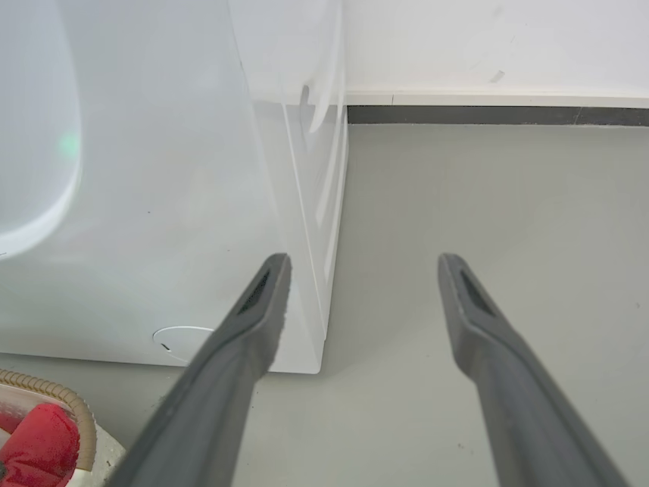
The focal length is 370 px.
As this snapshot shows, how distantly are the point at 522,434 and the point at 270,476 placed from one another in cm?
41.9

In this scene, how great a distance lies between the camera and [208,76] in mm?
176

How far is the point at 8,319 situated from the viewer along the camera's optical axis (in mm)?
413

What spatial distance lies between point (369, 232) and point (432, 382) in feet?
0.89

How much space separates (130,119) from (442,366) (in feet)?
1.39

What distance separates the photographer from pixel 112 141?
0.21m

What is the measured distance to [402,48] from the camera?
0.73m

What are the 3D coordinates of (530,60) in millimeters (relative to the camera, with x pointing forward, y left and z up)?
(699, -406, 362)

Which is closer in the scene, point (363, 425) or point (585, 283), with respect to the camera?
point (363, 425)

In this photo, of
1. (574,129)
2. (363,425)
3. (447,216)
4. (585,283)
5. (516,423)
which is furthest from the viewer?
(574,129)

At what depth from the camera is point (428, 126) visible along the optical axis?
83.0cm

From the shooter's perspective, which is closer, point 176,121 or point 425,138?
point 176,121

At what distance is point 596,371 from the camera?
16.99 inches

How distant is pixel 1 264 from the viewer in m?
0.33

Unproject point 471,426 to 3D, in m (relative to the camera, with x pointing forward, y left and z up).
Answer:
(0.412, -0.167, -0.210)

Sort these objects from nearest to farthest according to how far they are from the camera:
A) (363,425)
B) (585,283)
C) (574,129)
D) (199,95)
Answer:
1. (199,95)
2. (363,425)
3. (585,283)
4. (574,129)

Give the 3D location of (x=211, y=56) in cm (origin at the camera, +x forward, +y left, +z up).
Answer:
(16.8, 4.9, 8.2)

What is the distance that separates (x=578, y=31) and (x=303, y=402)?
79.4 centimetres

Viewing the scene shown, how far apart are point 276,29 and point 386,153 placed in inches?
22.86

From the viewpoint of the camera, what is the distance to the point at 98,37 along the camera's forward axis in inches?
6.59

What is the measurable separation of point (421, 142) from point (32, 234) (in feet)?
2.26

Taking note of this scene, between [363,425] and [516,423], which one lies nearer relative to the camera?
[516,423]

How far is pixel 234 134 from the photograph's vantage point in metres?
0.20
